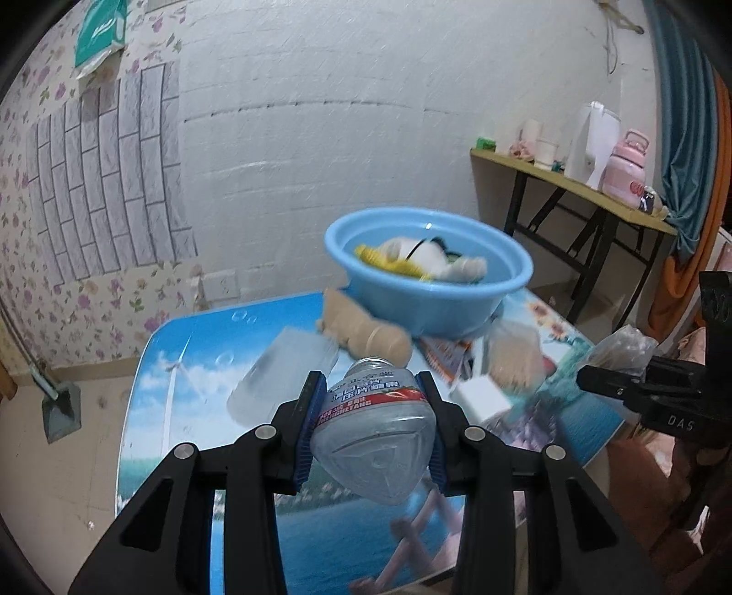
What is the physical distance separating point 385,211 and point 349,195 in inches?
16.05

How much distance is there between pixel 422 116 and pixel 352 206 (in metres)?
0.35

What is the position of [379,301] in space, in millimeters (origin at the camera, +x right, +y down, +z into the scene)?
(12, -4, 281)

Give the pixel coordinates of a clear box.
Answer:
[284,371]

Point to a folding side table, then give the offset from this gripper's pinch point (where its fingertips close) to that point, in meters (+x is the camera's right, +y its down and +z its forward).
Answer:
(593, 195), offset (0.499, -0.278, 0.302)

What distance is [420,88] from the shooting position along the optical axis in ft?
2.04

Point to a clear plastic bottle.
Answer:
(374,430)

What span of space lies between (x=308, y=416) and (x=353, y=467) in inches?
0.93

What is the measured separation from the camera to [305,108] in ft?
1.91

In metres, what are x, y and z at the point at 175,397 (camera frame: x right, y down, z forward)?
(-0.194, 0.093, 0.225)

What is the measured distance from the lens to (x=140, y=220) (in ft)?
1.89

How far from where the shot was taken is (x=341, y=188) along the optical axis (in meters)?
0.75

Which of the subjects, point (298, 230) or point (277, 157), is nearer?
point (277, 157)

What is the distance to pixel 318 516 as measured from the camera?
0.15 metres

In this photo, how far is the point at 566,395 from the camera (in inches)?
9.45

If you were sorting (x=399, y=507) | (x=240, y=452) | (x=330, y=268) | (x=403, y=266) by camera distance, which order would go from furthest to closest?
(x=330, y=268), (x=403, y=266), (x=399, y=507), (x=240, y=452)

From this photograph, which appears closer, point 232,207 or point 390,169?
point 232,207

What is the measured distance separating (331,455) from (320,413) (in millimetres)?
17

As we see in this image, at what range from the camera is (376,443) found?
8.2cm

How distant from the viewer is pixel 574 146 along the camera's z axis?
17.81 inches

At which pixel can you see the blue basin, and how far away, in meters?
(429, 292), 0.227 meters
